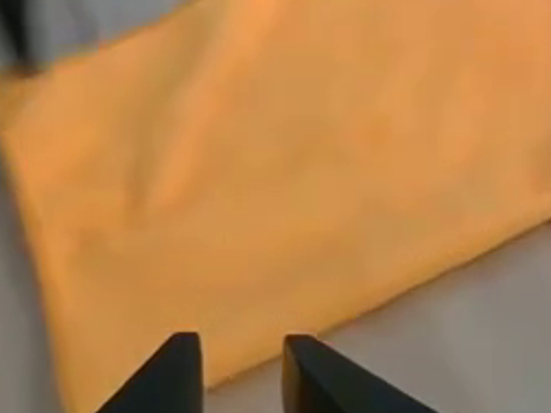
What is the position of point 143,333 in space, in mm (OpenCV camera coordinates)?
(-53, 50, 275)

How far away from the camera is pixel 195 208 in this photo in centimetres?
30.0

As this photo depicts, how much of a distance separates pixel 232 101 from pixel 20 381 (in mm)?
153

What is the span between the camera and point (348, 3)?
1.112ft

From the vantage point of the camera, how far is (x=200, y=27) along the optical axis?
35.3 centimetres

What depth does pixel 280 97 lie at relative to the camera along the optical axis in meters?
0.320

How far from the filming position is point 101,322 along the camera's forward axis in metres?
0.282

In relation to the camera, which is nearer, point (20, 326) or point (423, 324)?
point (423, 324)

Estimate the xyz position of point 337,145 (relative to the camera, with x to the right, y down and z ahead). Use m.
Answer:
(0.025, -0.025, 0.300)

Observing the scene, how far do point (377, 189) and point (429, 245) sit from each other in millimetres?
32

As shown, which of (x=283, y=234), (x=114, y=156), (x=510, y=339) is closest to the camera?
(x=510, y=339)

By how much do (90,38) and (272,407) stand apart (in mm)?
221

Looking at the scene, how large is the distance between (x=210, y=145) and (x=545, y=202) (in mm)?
136

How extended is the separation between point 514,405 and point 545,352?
21 mm

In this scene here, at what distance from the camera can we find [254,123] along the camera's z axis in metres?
0.315

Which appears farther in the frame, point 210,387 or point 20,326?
point 20,326

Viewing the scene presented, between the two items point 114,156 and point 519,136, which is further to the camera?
point 114,156

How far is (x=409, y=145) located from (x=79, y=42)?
184 millimetres

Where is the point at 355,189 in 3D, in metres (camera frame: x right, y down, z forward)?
(0.031, -0.007, 0.288)

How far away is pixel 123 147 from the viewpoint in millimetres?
326

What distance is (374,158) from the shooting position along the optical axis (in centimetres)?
29.4

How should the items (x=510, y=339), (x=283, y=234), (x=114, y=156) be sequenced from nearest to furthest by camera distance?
(x=510, y=339) → (x=283, y=234) → (x=114, y=156)

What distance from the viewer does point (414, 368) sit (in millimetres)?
248
